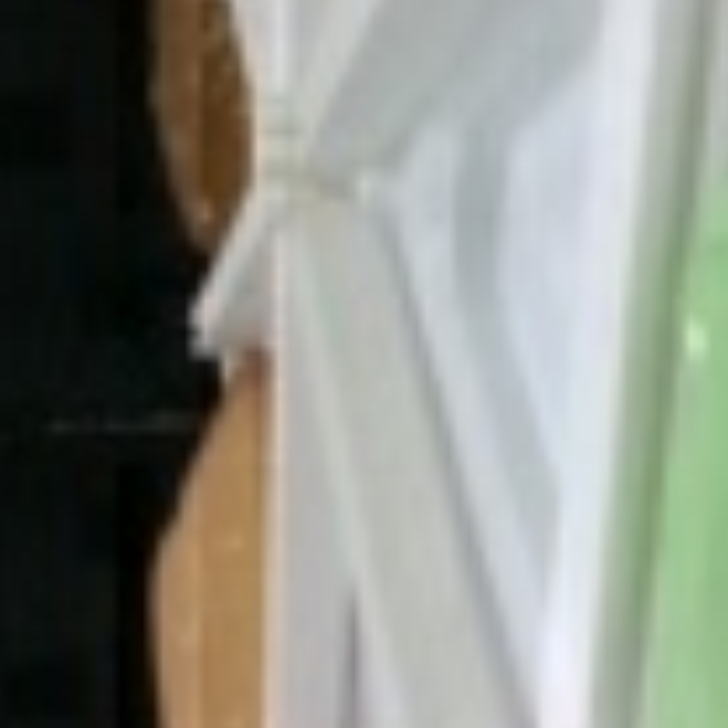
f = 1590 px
- less depth (the surface at x=564, y=15 vs the surface at x=174, y=669): surface at x=564, y=15
